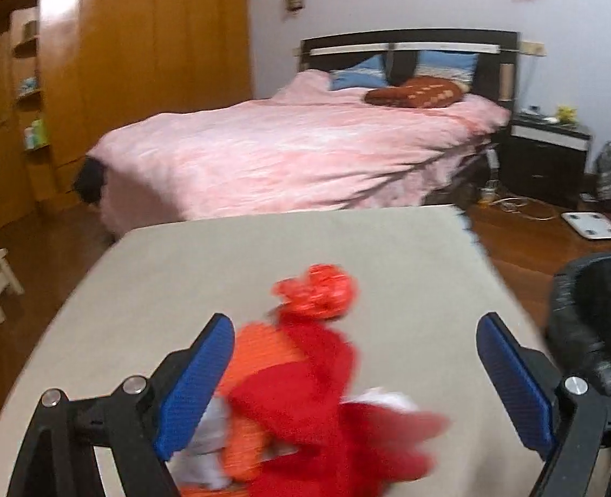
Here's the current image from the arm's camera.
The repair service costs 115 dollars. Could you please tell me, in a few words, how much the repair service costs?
115 dollars

Any idea how far the knotted red bag at (319, 290) is from the beige table at (192, 287)? Round it.
7 in

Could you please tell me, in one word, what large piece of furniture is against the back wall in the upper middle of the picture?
Bed

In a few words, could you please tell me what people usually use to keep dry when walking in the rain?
An umbrella or raincoat

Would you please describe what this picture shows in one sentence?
A gripper with blue-padded fingers reaches over a pale table holding a pile of red, orange and grey fabric-like items, with a bedroom in the background.

